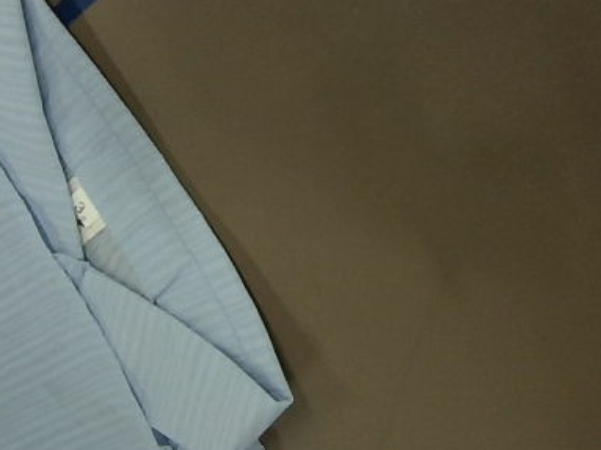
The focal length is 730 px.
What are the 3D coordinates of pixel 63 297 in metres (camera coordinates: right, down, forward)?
(-0.105, 0.032, 0.323)

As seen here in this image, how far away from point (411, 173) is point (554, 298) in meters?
0.063

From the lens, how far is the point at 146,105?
282 millimetres

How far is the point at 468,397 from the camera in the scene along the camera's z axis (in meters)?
0.267

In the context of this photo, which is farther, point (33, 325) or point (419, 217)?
point (33, 325)

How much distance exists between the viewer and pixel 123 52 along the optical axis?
280 mm

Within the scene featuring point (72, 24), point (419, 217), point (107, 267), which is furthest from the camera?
point (107, 267)

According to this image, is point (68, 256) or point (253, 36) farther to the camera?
point (68, 256)

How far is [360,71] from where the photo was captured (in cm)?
24.7

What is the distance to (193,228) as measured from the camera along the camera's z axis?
28.8cm

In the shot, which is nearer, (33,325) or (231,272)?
(231,272)

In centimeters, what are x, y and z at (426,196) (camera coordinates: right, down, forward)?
(4.3, -1.0, 25.2)

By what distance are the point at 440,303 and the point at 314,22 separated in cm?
10.8

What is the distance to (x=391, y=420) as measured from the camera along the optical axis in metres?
0.282

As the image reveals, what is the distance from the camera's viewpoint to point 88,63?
28.4 cm

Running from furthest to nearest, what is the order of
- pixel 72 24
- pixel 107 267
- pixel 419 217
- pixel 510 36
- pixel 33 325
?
pixel 33 325 > pixel 107 267 > pixel 72 24 > pixel 419 217 > pixel 510 36

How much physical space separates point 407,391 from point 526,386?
4.3 cm

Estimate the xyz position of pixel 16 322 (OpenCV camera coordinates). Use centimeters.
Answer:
(-13.1, 4.5, 33.8)

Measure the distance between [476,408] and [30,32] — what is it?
0.734 feet

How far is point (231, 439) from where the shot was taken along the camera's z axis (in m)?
0.297

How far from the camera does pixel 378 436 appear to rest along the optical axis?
0.939 ft

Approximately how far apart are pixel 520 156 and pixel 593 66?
36mm
